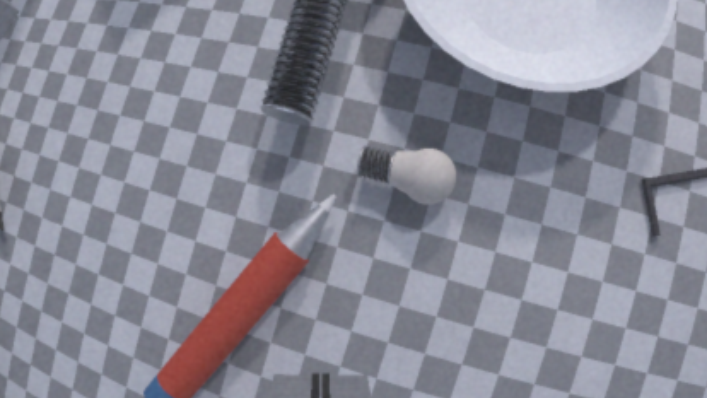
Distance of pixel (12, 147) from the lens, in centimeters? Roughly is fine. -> Estimated at 23 cm.
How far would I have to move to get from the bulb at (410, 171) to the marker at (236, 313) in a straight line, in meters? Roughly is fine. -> Close to 0.08 m.
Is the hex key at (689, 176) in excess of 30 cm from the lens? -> No.
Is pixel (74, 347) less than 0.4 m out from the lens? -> Yes.
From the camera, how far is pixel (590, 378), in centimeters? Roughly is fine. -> Around 17 cm.
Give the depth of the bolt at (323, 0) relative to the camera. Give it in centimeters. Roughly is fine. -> Maybe 18 cm.
